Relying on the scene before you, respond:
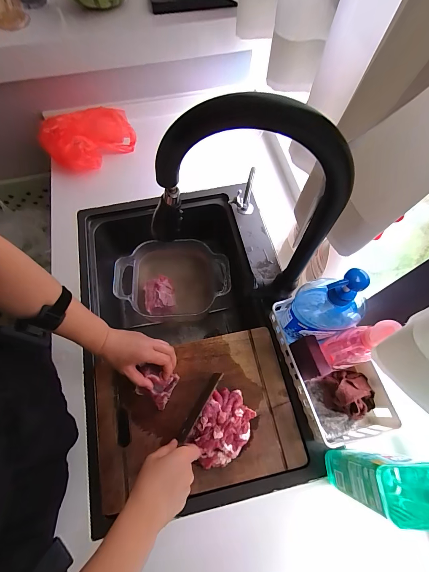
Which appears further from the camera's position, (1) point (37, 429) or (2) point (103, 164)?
(2) point (103, 164)

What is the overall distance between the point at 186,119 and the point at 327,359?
0.412 meters

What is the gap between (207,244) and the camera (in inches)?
30.87

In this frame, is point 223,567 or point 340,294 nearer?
point 340,294

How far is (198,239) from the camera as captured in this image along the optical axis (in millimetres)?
779

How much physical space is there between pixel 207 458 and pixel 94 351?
0.888 ft

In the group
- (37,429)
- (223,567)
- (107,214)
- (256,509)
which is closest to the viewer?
(37,429)

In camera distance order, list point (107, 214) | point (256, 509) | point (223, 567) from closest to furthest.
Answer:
point (223, 567), point (256, 509), point (107, 214)

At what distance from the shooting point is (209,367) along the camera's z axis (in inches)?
22.09

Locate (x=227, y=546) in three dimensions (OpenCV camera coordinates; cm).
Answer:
(2.3, 46.1, 48.2)

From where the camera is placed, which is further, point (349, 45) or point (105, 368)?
point (105, 368)

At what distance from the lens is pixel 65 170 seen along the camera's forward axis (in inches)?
29.52

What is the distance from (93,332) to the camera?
45.0cm

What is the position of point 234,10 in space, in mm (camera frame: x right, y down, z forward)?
(46, -640, 654)

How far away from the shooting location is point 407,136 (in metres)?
0.239

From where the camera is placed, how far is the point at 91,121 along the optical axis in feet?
2.476

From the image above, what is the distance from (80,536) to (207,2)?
1077mm

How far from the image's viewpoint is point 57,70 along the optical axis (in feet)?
2.179

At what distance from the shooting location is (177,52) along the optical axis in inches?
27.31

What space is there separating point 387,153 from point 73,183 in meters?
0.767

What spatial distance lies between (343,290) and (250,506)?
1.472 ft

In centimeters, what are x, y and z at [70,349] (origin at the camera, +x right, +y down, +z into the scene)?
(-30.0, 13.4, 56.9)

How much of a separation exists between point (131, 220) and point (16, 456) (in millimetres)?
567
